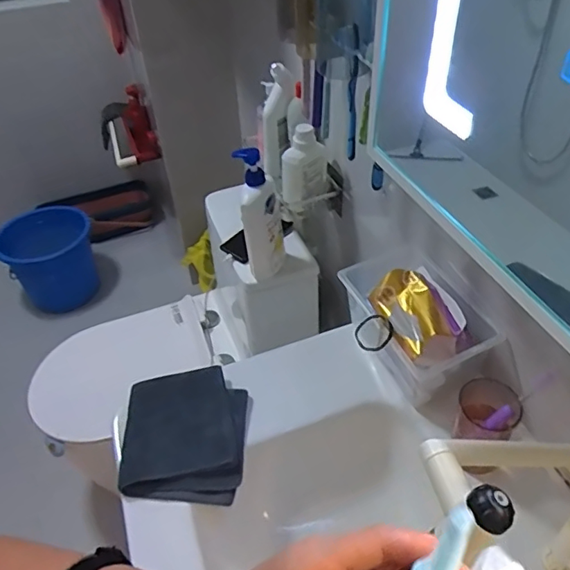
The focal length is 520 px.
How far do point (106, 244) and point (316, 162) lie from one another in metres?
1.488

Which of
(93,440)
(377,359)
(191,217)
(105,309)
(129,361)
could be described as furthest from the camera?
(105,309)

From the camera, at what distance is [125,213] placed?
2.260m

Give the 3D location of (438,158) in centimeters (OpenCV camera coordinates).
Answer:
(83.1, -68.1, 276.2)

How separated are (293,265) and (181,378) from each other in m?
0.404

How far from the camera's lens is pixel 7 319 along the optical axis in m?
1.949

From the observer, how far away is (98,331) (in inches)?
55.50

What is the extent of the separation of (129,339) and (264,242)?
1.841 ft

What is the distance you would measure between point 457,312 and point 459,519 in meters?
0.480

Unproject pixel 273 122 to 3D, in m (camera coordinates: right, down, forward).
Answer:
(-0.025, -0.344, 1.081)

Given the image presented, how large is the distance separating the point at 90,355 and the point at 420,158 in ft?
6.830

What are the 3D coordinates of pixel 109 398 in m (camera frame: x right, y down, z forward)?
(-0.415, 0.267, 1.266)

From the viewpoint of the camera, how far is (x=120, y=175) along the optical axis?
2.217 m

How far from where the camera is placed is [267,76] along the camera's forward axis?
3.599ft

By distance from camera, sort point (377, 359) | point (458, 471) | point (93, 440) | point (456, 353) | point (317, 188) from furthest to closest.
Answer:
point (93, 440) → point (317, 188) → point (377, 359) → point (456, 353) → point (458, 471)

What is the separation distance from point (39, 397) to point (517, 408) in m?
1.070

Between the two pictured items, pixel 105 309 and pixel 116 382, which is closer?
pixel 116 382

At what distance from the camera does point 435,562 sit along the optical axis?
0.781 ft

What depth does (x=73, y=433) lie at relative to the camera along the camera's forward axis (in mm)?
1185

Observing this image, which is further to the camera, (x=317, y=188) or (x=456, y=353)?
(x=317, y=188)

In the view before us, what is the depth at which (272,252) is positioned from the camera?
1.033 meters

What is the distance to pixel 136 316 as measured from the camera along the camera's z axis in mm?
1423

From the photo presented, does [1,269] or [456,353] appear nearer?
[456,353]
